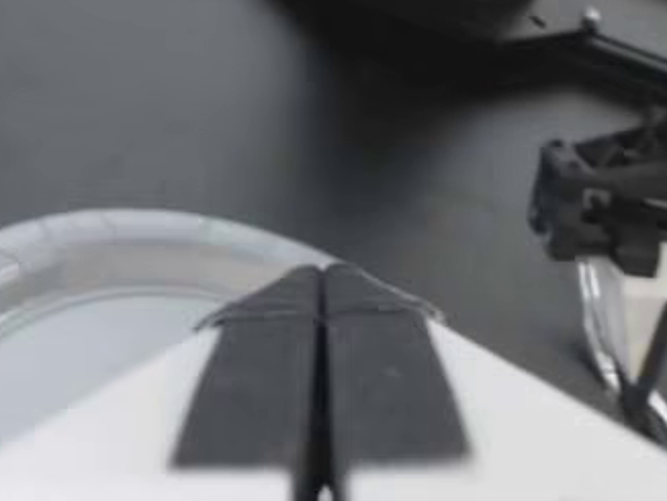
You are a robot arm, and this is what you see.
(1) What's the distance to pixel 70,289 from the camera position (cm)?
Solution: Roughly 50.2 centimeters from the viewpoint.
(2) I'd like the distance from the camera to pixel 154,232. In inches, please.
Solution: Its depth is about 20.7 inches.
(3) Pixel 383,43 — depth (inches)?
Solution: Close to 28.1 inches.
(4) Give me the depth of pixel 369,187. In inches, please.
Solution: 24.2 inches, roughly.
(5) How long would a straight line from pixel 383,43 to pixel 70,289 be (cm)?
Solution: I'd say 27.8 centimeters.
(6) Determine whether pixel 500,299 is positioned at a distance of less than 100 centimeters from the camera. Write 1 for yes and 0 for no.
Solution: 1
